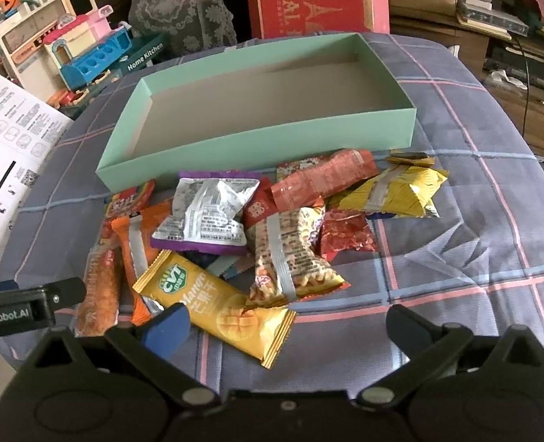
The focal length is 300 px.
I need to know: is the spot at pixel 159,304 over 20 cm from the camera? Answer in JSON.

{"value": true}

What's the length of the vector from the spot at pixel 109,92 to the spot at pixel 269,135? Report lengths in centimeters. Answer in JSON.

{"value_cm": 53.1}

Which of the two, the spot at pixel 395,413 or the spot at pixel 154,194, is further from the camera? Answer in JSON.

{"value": "spot at pixel 154,194"}

